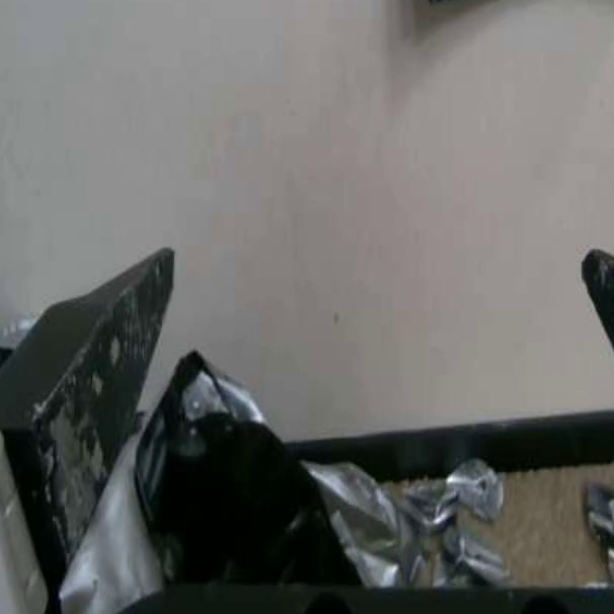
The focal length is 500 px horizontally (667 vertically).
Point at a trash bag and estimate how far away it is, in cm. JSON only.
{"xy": [232, 508], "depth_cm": 42.0}
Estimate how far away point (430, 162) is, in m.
0.43
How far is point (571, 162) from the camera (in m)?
0.43
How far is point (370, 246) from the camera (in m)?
0.46
